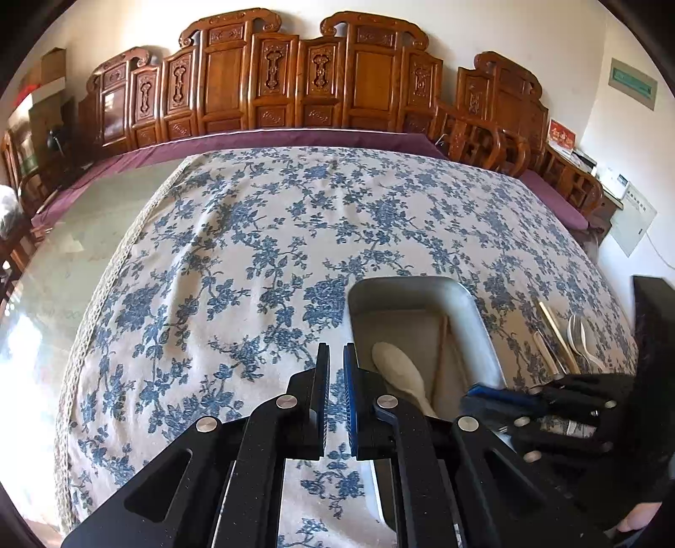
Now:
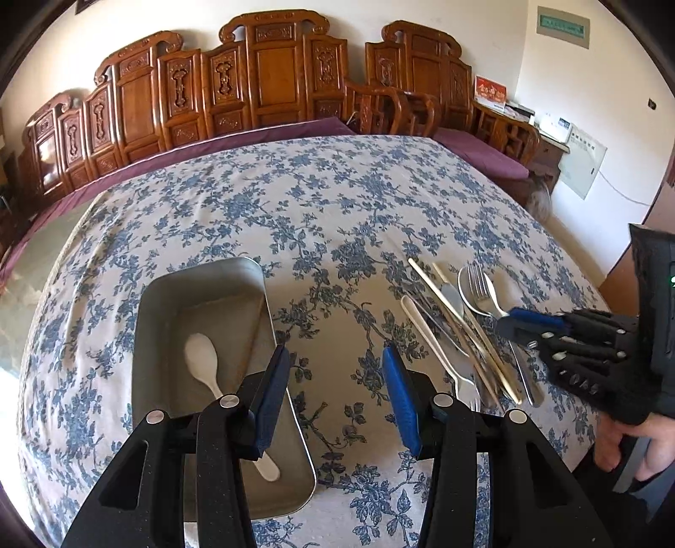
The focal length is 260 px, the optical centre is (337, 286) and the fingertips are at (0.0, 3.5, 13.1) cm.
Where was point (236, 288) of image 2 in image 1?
[423, 303]
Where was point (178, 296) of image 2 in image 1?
[369, 301]
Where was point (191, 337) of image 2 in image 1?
[380, 345]
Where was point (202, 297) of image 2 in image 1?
[388, 306]
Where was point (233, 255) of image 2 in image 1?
[399, 266]
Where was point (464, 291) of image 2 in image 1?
[571, 335]
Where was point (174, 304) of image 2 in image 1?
[359, 308]
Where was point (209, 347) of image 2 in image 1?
[408, 359]
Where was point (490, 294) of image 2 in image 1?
[582, 339]
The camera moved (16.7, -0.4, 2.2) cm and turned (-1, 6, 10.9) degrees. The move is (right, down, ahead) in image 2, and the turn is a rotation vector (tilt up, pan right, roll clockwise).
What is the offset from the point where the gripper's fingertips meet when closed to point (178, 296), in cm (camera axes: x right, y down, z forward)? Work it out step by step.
Same point in image 1: (369, 301)
Lens distortion: too large to triangulate
Depth: about 22.9 cm
Right of the camera: about -16.1 cm
Down from the camera: about 1.0 cm
From the fingertips = (right, down, depth) - fingertips = (-16.1, 1.0, 22.9) - (0.0, 3.5, 13.1) = (-16.1, -2.5, 9.8) cm
Between the fingers? no
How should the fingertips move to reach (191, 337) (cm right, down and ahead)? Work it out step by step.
Same point in image 1: (380, 345)
Lens distortion: too large to triangulate
Depth: about 22.1 cm
Right of the camera: about -14.1 cm
Down from the camera: about 4.9 cm
From the fingertips = (right, down, depth) - fingertips = (-14.1, 4.9, 22.1) - (0.0, 3.5, 13.1) = (-14.1, 1.4, 9.0) cm
Between the fingers? no
